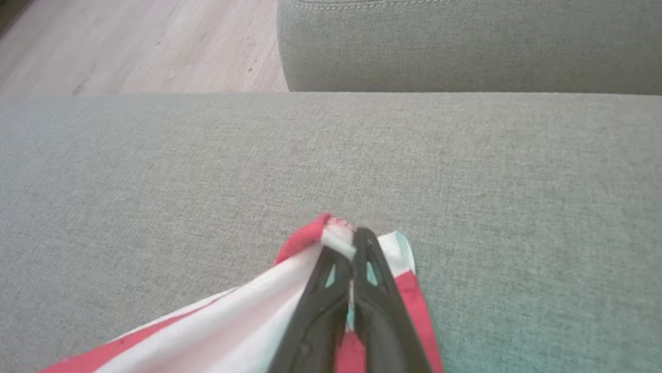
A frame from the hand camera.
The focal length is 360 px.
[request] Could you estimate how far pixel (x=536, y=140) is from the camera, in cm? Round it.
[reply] The distance between the lens and pixel (x=536, y=140) is 16 cm.
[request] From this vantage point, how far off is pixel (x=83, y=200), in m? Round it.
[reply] The estimated depth of pixel (x=83, y=200) from the camera is 0.24 m.
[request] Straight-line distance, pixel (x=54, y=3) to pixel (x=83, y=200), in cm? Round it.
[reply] As the crow flies, pixel (x=54, y=3) to pixel (x=83, y=200) is 197 cm.
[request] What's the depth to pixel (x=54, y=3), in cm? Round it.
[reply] In this image, the depth of pixel (x=54, y=3) is roughly 166 cm.
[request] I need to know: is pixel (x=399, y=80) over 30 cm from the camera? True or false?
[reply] true
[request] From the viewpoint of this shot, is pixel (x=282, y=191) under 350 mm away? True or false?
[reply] true
